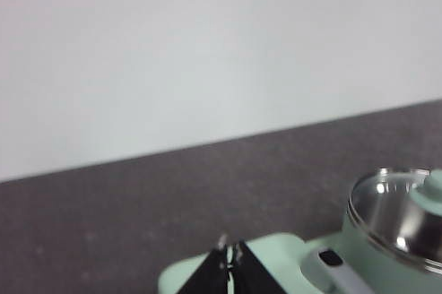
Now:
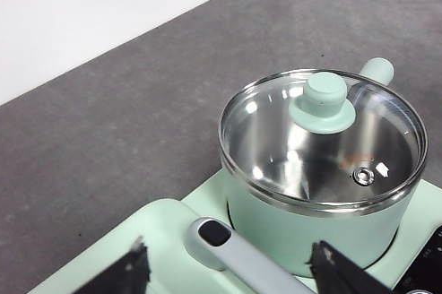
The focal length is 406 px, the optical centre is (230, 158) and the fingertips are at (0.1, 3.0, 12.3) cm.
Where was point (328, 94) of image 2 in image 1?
out of view
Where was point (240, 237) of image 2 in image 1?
[350, 268]
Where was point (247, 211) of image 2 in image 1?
[359, 260]
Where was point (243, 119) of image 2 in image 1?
[371, 193]
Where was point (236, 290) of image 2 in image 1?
out of view
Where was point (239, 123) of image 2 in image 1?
[368, 194]
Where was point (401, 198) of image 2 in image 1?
out of view
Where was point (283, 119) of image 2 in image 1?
[403, 202]
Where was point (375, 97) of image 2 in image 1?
out of view
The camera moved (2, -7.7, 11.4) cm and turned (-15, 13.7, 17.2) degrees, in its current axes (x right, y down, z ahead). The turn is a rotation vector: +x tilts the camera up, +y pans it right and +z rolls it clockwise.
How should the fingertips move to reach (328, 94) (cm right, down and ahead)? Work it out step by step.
Same point in image 1: out of view, so can't triangulate
Depth by eye ≈ 28.4 cm
Right of the camera = (x − centre x) × depth / focal length = (328 − 230) × 28.4 / 406 = 6.9 cm
Down from the camera = (y − centre y) × depth / focal length = (94 − 158) × 28.4 / 406 = -4.5 cm
From the fingertips = (right, down, depth) − fingertips = (6.9, -4.5, 28.4) − (0.1, 3.0, 12.3) = (6.8, -7.5, 16.1) cm
Between the fingers? no
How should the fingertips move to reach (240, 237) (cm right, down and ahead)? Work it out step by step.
Same point in image 1: (350, 268)
Lens distortion: small
Without the rotation = (350, 268) rotated by (15, -13.7, -17.2) degrees = (258, 135)
Disparity in y = 135 − 237 = -102 px
Pixels from centre = 135 − 158 = -23 px
Depth = (focal length × move down − pixels from centre × move ahead) / disparity = (406 × (-7.7) − (-23) × 11.4) / (-102) = (-3126.2 − (-262.2)) / (-102) = -2864 / (-102) = 28.1 cm
Right of the camera = (x − centre x) × depth / focal length = (240 − 230) × 28.1 / 406 = 0.7 cm
Down from the camera = (y − centre y) × depth / focal length = (237 − 158) × 28.1 / 406 = 5.5 cm
From the fingertips = (right, down, depth) − fingertips = (0.7, 5.5, 28.1) − (0.1, 3.0, 12.3) = (0.6, 2.5, 15.8) cm
Between the fingers? no
